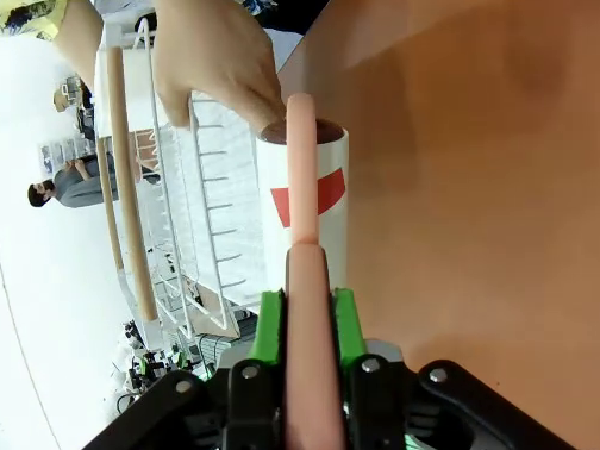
What's the z-distance of the spot at column 523, row 55 from the camera? A rough figure will do. Answer in a sentence.
The spot at column 523, row 55 sits about 12 inches away.
What's the z-distance of the spot at column 372, row 399 from the camera? A rough figure will do. Answer in a sentence.
The spot at column 372, row 399 sits about 4 inches away.
What's the z-distance of the spot at column 539, row 247 from the camera? A rough figure will do. Answer in a sentence.
The spot at column 539, row 247 sits about 14 inches away.
What's the z-distance of the spot at column 261, row 399 from the camera? A rough figure will do. Answer in a sentence.
The spot at column 261, row 399 sits about 4 inches away.
